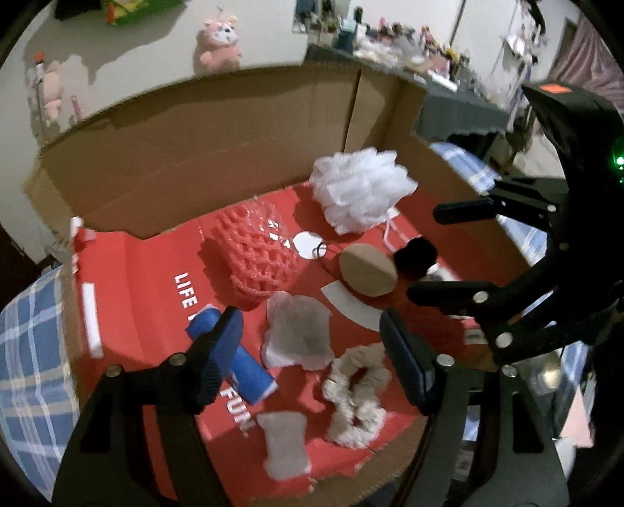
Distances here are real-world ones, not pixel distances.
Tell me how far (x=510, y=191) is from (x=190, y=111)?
0.25 meters

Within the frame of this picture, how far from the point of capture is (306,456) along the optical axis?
0.11 metres

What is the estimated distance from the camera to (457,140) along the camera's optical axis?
141.1cm

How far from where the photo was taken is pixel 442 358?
0.07 meters

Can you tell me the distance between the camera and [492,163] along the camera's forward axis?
1.90 m

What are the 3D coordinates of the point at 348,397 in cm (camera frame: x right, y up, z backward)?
(2.5, -9.8, -13.6)

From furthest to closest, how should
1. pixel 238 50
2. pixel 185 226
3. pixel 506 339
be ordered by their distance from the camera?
pixel 238 50
pixel 185 226
pixel 506 339

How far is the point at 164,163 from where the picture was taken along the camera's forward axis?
15.8 centimetres

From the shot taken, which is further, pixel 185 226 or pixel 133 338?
pixel 185 226

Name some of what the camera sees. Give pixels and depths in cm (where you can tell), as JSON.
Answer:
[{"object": "red-lined cardboard box", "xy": [218, 129], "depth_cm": 16.4}, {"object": "blue roll", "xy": [238, 355]}, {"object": "white lettering", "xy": [187, 291], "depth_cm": 18.1}]

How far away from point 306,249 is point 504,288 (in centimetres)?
16.4

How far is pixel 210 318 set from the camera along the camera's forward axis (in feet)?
0.51

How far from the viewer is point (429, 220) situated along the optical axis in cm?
25.1

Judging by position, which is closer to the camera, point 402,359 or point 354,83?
point 402,359

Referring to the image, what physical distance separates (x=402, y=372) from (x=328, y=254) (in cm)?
14.7

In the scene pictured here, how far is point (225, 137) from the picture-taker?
0.17 m

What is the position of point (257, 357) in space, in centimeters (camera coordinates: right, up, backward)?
(-3.8, -7.9, -16.0)

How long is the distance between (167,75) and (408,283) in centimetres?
107.2
